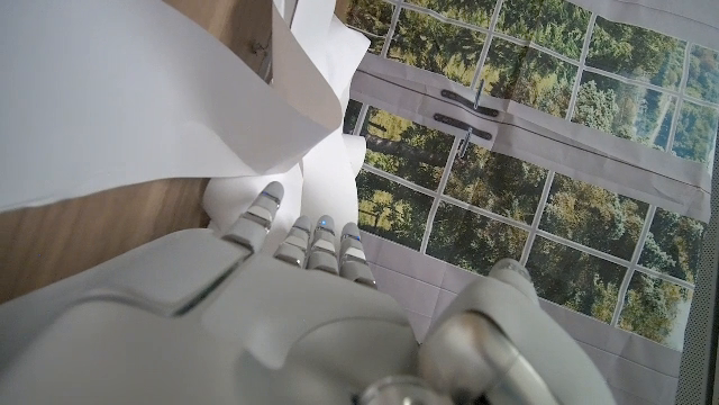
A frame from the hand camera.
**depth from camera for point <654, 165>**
Maybe 490 mm.

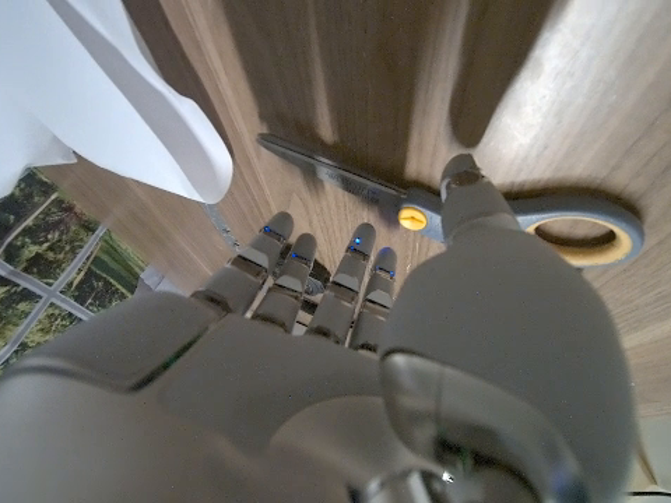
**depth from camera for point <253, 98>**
Maybe 171 mm.

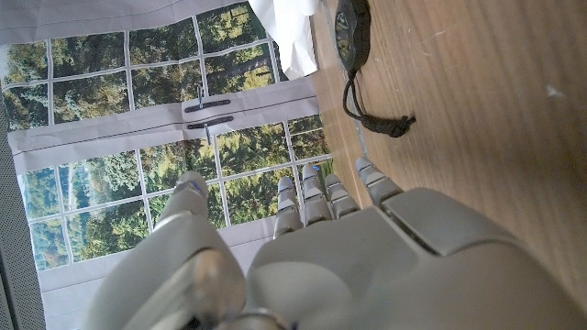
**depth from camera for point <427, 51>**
Maybe 137 mm.

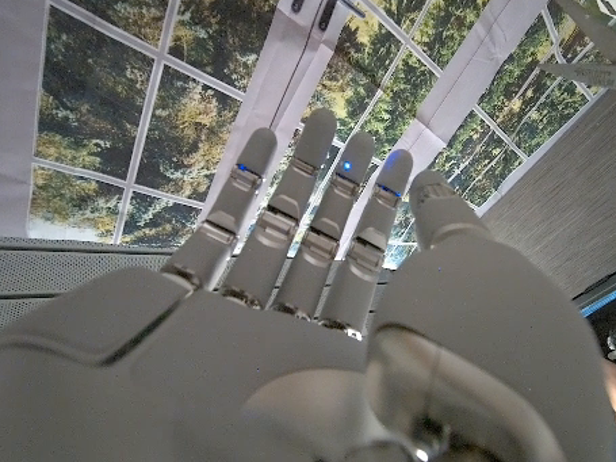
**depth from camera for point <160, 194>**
Maybe 542 mm.

